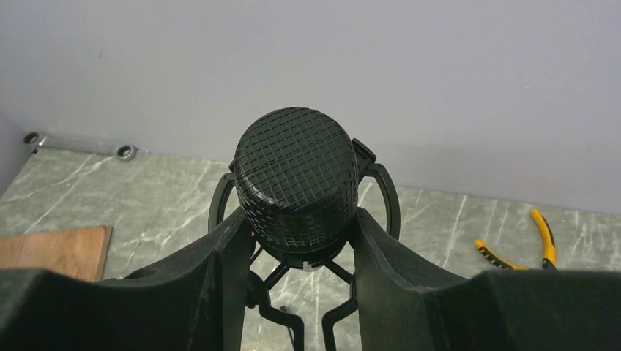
The distance separating the microphone from the fingertips is 0.05 metres.
